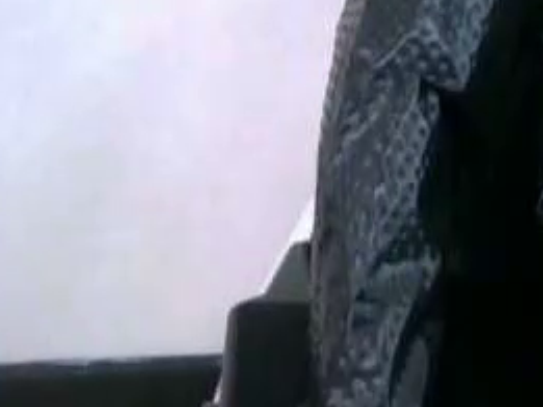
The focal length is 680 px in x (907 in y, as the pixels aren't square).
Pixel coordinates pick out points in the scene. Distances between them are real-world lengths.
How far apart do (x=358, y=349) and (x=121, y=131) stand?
364mm

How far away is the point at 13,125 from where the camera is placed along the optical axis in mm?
424

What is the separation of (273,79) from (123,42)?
9.5 centimetres

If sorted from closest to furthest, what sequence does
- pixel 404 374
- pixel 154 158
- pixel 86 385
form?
1. pixel 404 374
2. pixel 154 158
3. pixel 86 385

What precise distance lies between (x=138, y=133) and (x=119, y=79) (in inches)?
1.22

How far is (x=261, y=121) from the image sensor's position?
0.454 metres

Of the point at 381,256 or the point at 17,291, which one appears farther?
the point at 17,291

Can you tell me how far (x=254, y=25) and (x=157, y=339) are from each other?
0.678ft

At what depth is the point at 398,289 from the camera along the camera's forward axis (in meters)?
0.095

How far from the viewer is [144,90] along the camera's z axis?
430 millimetres

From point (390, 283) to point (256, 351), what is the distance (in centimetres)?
3.5

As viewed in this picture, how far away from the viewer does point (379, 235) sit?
97 mm

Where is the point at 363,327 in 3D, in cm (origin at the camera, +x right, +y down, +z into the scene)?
(1.3, 1.3, 9.6)

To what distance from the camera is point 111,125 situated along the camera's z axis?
1.431ft

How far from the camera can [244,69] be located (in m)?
0.435

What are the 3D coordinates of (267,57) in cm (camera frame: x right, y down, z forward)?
(-0.2, -6.8, 43.4)

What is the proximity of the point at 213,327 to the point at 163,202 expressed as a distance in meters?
0.100

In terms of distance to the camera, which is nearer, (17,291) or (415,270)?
(415,270)

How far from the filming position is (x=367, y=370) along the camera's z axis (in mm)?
94

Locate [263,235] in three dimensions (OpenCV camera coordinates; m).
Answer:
(-0.005, 0.019, 0.498)

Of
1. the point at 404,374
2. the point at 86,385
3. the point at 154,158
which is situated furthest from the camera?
the point at 86,385

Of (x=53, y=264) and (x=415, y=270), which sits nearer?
(x=415, y=270)

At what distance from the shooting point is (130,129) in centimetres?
44.1
